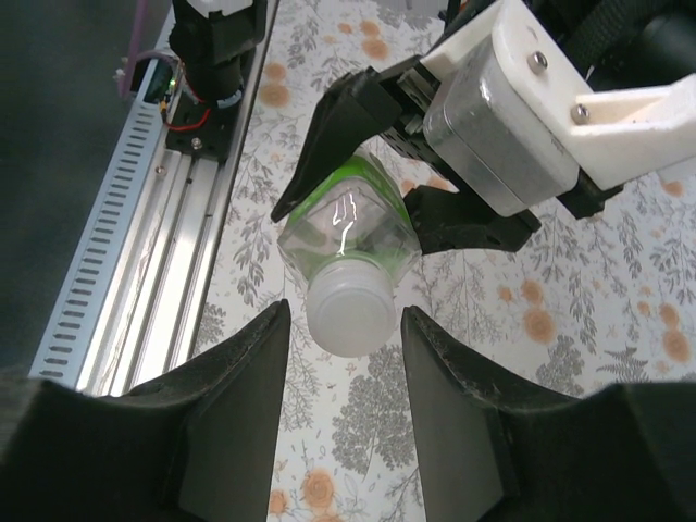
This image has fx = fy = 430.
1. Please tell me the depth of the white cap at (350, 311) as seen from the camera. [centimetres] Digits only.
14.8
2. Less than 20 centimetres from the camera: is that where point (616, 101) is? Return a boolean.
true
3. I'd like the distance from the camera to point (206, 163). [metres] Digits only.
0.495
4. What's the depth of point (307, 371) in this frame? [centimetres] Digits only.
42.8
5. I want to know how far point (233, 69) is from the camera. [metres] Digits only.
0.464
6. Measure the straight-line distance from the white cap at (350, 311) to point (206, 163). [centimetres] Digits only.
40.6
